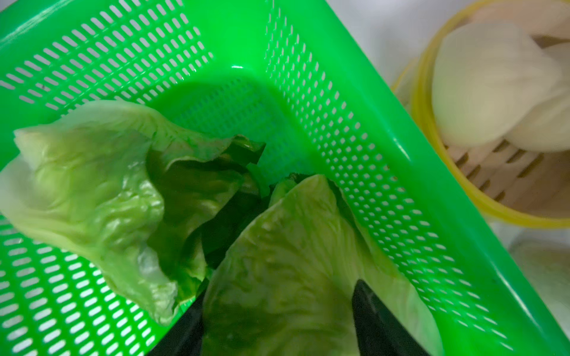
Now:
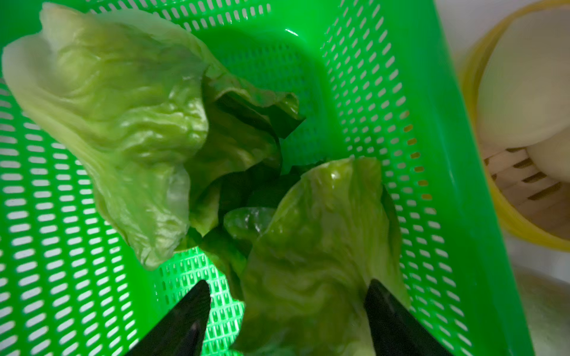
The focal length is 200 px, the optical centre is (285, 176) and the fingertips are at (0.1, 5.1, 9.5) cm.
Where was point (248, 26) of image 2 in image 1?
[199, 76]
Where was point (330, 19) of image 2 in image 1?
[264, 46]
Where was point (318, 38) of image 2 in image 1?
[262, 63]
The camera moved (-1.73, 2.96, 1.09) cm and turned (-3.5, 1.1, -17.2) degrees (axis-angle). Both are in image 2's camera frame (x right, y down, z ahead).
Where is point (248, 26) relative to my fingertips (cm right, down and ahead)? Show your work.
In image 1: (199, 76)
Lens distortion: small, but non-square pixels can throw off triangulation
Depth by eye ≈ 18.2 cm
Right of the camera ≈ -3.4 cm
Down from the camera ≈ -12.7 cm
Offset = (right, down, depth) - fingertips = (-3.4, -12.7, 18.2) - (0.1, 5.1, 9.5) = (-3.5, -17.8, 8.7) cm
Would closing now pinch that exact spot? no
